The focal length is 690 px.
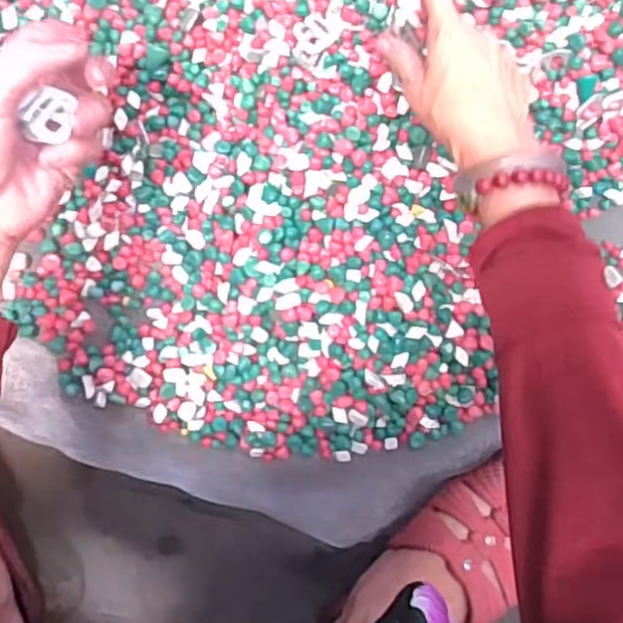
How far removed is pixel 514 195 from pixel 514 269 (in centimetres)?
4.1

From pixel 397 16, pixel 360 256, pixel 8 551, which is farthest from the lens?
pixel 8 551

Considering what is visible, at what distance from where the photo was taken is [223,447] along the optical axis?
0.538 m

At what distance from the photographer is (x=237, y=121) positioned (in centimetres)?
49.2

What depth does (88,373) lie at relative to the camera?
20.81 inches

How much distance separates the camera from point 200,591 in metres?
0.553

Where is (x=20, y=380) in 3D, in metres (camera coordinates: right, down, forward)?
(-0.209, 0.048, 0.529)

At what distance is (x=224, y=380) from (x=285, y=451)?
7.0 centimetres

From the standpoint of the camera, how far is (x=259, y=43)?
46.8 cm

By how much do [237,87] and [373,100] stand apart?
9.6cm

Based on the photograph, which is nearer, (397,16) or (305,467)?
(397,16)

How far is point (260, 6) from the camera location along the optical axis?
1.545 feet

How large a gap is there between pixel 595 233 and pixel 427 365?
6.50 inches

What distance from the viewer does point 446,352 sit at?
0.505 m

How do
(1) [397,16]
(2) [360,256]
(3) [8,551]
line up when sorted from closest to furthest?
1. (1) [397,16]
2. (2) [360,256]
3. (3) [8,551]

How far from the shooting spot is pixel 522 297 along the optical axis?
12.82 inches

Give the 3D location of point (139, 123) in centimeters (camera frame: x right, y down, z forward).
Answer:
(-12.5, -13.7, 50.6)

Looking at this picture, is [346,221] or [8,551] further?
[8,551]

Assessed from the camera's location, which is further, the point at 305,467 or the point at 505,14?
the point at 305,467

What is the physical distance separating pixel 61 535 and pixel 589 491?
15.99 inches

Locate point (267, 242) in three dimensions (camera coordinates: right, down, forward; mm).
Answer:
(-31, -50, 500)

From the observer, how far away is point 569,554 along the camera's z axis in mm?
285

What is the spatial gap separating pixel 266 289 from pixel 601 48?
0.973 ft
